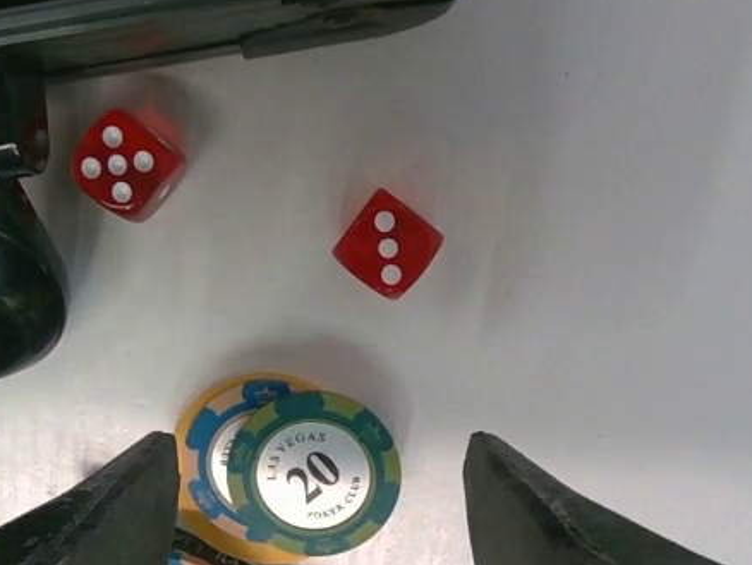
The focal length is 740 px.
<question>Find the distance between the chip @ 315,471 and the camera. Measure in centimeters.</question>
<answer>Depth: 16.9 centimeters.</answer>
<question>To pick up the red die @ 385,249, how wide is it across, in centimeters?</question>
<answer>1.7 centimeters wide.</answer>
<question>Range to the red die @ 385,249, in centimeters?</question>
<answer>The camera is 15.0 centimeters from the red die @ 385,249.</answer>
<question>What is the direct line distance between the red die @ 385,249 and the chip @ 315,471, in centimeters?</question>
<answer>Close to 5.3 centimeters.</answer>
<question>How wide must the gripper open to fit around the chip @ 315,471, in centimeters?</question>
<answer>Around 3.9 centimeters, I'd say.</answer>
